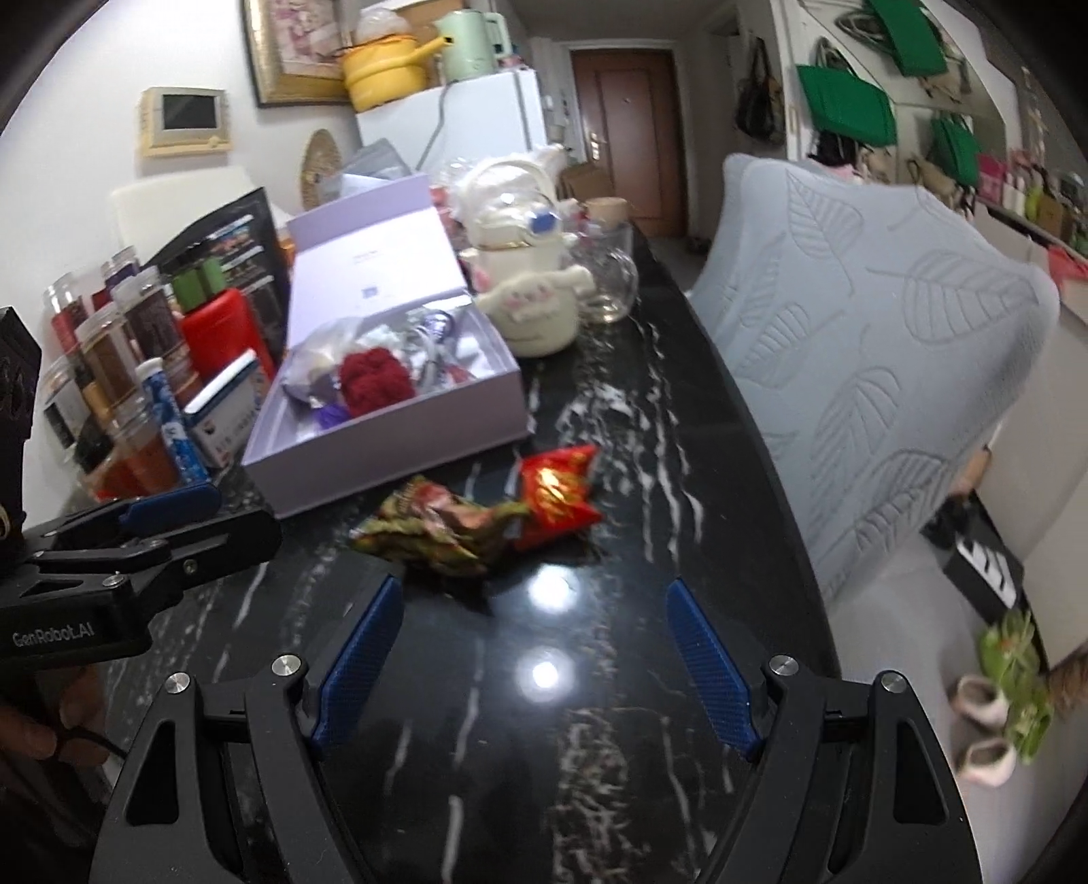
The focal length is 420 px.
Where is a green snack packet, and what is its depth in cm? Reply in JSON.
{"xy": [436, 528], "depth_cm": 20.9}
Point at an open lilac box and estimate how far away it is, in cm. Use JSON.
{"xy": [409, 449], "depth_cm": 29.8}
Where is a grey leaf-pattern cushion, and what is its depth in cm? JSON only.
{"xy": [878, 341], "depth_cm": 25.4}
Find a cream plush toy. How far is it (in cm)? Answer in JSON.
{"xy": [528, 300], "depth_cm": 34.4}
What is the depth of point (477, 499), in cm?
28.2
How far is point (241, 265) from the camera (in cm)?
43.3
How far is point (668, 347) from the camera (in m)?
0.40
